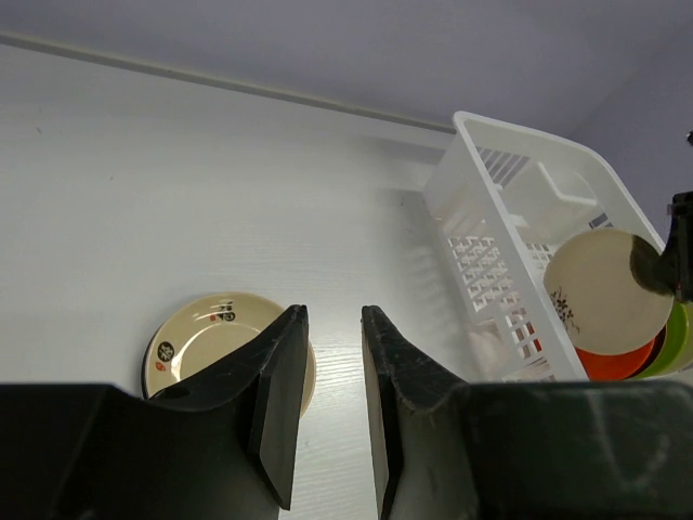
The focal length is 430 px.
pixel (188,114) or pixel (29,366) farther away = pixel (188,114)
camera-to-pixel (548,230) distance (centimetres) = 70.3
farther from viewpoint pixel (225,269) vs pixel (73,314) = pixel (225,269)
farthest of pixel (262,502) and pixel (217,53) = pixel (217,53)
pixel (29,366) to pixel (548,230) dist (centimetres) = 70.8
